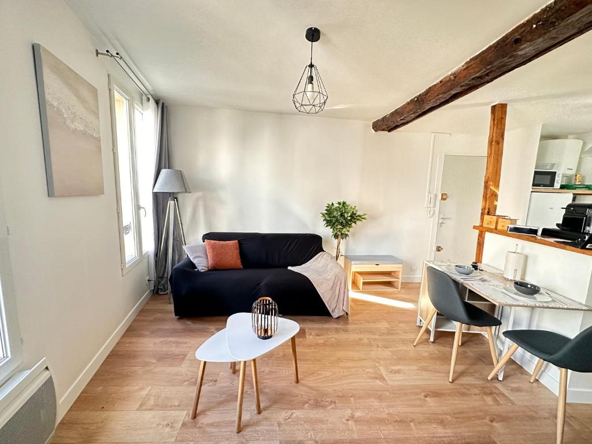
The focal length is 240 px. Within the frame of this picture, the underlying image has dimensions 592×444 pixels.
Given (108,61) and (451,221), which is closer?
(108,61)

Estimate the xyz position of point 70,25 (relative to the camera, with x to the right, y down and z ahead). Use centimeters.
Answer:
(-150, -131, 157)

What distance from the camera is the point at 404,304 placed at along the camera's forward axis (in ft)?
10.2

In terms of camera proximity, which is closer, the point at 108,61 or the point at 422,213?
the point at 108,61

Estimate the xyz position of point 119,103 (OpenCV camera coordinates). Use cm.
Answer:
(-187, -126, 249)

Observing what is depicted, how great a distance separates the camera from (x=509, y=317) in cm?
211

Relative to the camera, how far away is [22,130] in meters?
1.21

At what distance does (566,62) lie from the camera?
180cm

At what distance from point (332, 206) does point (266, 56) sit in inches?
81.2

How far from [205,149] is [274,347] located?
292cm

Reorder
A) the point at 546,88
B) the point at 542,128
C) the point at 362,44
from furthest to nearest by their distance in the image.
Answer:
the point at 542,128 > the point at 546,88 > the point at 362,44

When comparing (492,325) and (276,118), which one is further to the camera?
(276,118)

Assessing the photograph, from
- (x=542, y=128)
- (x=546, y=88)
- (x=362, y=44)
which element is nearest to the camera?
(x=362, y=44)

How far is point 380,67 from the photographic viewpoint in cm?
207

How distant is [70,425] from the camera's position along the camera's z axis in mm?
1410

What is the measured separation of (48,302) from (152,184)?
6.34 feet

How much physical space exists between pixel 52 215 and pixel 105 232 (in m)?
0.64

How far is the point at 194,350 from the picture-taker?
2100 mm

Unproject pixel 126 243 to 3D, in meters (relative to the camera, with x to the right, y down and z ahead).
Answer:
(-1.87, 0.24, 2.60)

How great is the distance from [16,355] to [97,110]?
169 centimetres

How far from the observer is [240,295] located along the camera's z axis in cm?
259

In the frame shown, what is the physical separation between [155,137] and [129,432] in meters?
2.97

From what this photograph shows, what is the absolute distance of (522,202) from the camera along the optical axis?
334 cm
